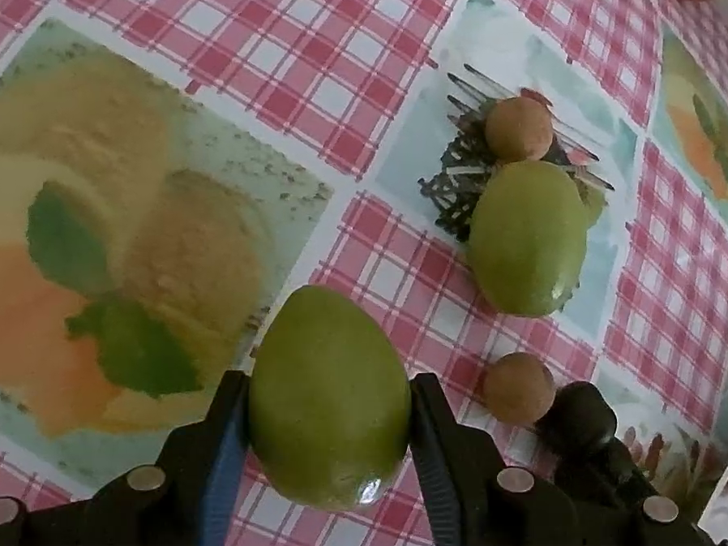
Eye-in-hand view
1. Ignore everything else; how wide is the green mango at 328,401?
I'd estimate 3.4 cm.
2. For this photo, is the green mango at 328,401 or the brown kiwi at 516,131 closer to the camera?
The green mango sits closer.
